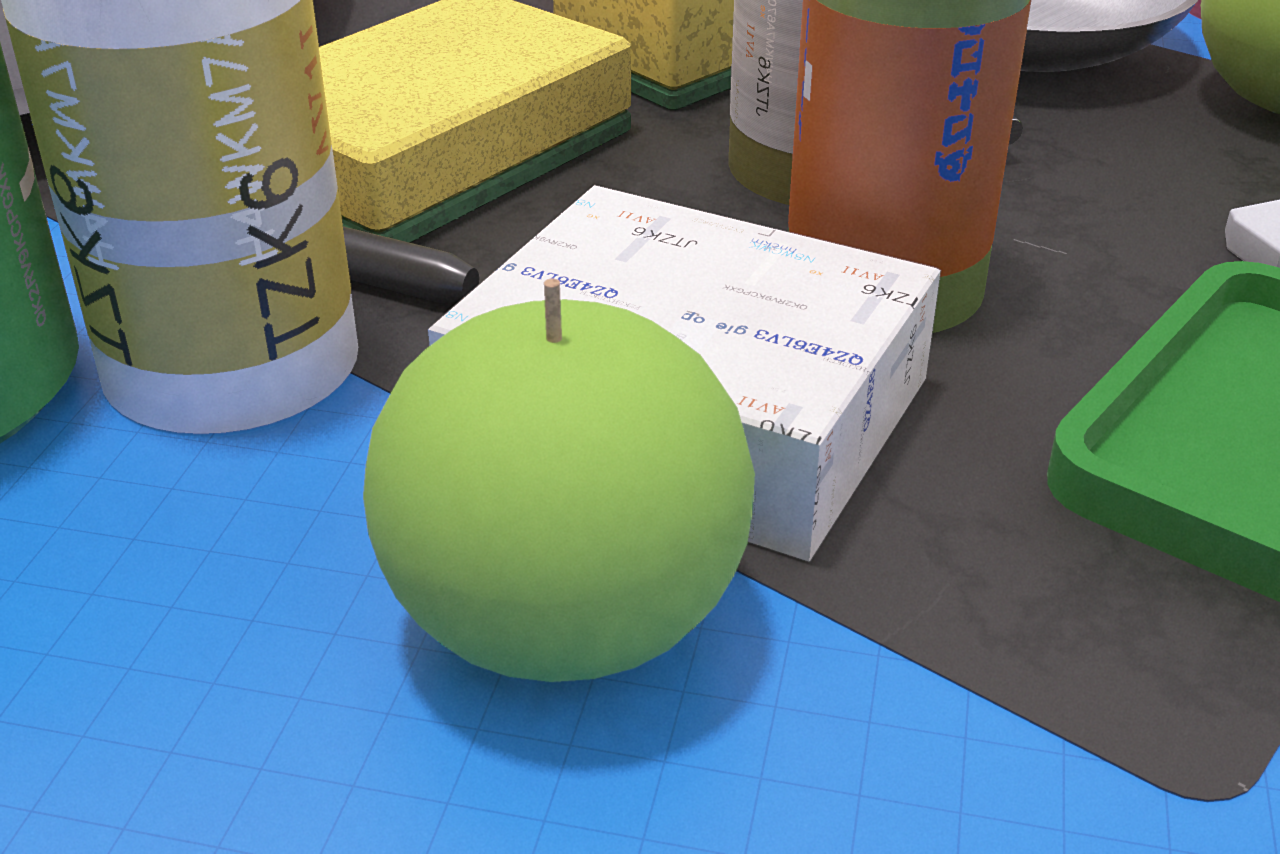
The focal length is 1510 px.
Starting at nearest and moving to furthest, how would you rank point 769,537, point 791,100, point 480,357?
point 480,357
point 769,537
point 791,100

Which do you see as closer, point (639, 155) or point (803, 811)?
point (803, 811)

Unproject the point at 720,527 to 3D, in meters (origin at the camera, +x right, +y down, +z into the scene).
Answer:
(0.013, 0.016, 0.235)

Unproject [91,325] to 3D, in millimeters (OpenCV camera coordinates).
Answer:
(-113, -21, 311)

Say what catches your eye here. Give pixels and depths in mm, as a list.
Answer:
- sponge [465, 109]: 379 mm

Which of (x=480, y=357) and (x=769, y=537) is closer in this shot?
(x=480, y=357)

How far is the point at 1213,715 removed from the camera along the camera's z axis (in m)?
0.25

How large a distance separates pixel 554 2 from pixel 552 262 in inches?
6.90

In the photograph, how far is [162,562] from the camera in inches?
11.18

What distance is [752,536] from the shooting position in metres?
0.28

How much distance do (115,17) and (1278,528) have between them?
0.763 feet

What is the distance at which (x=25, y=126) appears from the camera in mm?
435

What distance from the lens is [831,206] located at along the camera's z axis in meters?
0.33

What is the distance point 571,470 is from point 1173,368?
168mm

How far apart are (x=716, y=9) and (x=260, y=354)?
0.19 meters

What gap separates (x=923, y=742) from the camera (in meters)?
0.25

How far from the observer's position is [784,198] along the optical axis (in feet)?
1.30

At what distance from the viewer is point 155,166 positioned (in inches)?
10.98
